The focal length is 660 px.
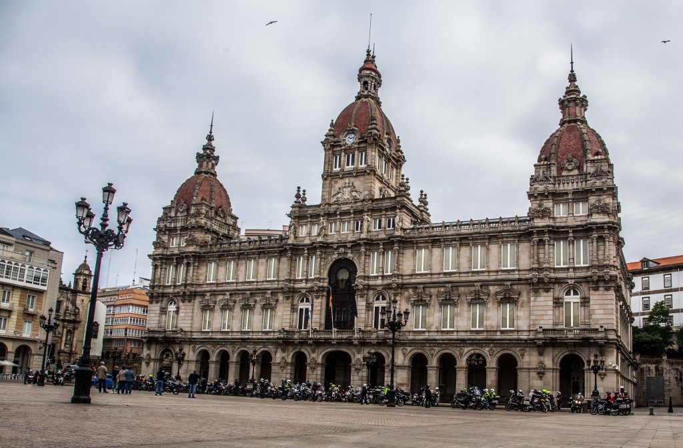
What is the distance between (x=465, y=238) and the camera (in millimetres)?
60531

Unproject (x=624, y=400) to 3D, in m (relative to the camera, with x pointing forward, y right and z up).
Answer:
(43.34, 18.48, -11.54)

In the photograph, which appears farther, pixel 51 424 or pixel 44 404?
pixel 44 404

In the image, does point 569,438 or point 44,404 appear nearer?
point 569,438

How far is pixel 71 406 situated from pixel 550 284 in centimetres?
4242

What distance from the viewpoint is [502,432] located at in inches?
783

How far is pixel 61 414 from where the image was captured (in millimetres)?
19047

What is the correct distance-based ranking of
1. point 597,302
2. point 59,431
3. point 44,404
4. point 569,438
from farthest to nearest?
point 597,302 → point 44,404 → point 569,438 → point 59,431

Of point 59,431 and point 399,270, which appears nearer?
point 59,431

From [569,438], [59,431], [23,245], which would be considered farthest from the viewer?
[23,245]

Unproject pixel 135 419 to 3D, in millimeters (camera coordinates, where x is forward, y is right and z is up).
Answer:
(18953, -5892, -5578)

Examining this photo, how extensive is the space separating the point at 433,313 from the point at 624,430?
1440 inches

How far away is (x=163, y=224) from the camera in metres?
78.4

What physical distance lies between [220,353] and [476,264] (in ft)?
97.3

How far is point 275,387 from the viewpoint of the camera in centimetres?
5700

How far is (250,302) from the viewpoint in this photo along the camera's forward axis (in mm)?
70312

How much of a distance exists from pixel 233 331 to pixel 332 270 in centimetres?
1301

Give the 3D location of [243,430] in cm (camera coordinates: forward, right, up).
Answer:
(1722, -255, -534)

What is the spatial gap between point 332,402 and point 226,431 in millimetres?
35668

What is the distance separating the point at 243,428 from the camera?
17656 millimetres

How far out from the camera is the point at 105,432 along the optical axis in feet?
49.0

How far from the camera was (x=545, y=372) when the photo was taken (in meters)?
54.2

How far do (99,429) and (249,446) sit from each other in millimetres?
4484
